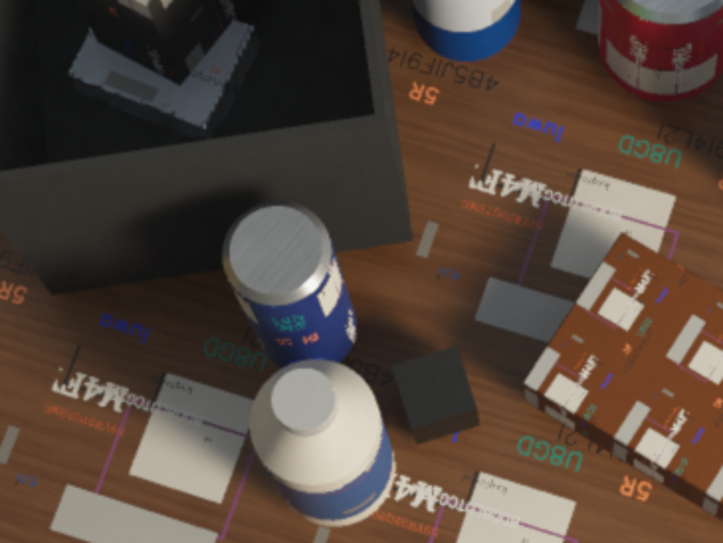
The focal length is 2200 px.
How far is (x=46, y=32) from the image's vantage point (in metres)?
1.254

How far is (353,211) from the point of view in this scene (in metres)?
1.142

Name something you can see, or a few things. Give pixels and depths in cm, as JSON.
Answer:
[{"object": "box", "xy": [710, 397], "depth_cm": 111.5}, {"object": "cube", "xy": [436, 395], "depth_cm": 113.3}]

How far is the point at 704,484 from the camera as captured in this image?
1101 mm

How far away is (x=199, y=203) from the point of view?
1105 millimetres

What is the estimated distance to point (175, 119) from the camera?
120.8cm

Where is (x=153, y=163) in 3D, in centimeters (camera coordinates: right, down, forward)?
(-9.9, -5.1, 104.8)

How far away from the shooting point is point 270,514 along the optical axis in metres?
1.158

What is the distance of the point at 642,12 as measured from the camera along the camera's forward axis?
1.110 meters

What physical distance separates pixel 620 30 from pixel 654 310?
146mm

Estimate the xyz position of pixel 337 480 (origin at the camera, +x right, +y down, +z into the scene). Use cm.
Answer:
(-1.2, 10.1, 105.9)

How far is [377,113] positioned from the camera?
103.9 cm
